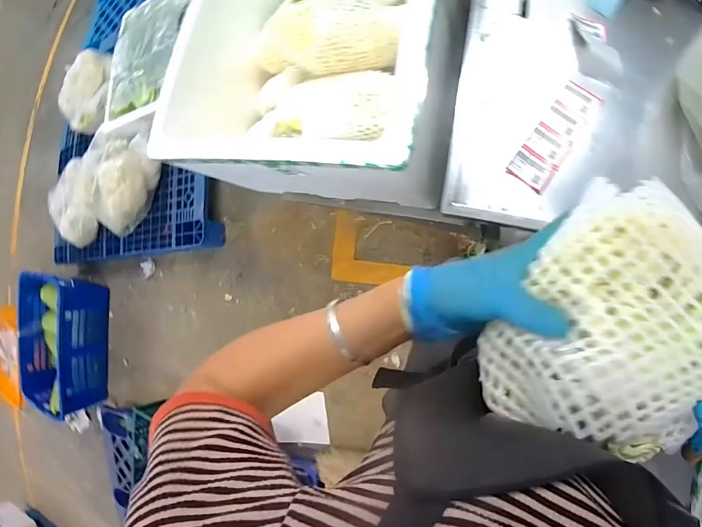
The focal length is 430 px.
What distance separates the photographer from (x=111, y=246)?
170.3 centimetres

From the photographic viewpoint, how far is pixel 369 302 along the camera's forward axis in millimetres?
345

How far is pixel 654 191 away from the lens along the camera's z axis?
0.857 ft

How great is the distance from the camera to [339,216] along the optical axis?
1629 millimetres

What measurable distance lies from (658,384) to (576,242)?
0.379 feet

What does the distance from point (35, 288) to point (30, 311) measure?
163mm

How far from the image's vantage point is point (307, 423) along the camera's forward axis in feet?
4.925

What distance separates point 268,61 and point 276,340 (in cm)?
67.4

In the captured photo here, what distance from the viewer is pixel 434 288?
322 mm

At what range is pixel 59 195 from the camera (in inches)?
60.38

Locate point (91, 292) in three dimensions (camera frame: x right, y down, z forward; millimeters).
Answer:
(-1267, 111, 1793)

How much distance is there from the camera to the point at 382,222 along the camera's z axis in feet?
4.942

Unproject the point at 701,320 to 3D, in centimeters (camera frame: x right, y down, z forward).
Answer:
(22.6, 3.2, 20.6)

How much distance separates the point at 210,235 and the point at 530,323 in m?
1.527

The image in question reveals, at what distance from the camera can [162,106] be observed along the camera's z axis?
0.637 metres

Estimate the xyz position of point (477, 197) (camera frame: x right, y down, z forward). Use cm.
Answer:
(19.9, -10.6, 65.3)

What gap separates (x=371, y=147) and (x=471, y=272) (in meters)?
0.268

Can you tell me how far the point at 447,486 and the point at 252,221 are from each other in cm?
159.0
